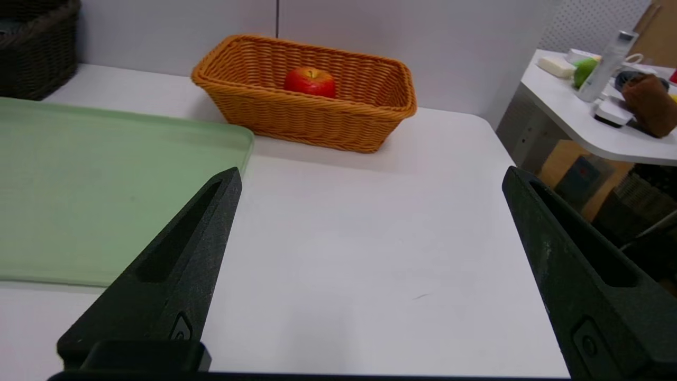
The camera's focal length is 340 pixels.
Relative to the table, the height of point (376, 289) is 0.00 metres.
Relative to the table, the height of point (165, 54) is 0.03 metres.
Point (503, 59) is 0.10 metres above the table.
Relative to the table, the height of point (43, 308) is 0.00 metres.
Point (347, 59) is 0.08 metres above the table.
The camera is 0.28 metres above the table.
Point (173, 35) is 0.07 metres above the table.
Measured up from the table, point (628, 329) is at 0.23 metres.
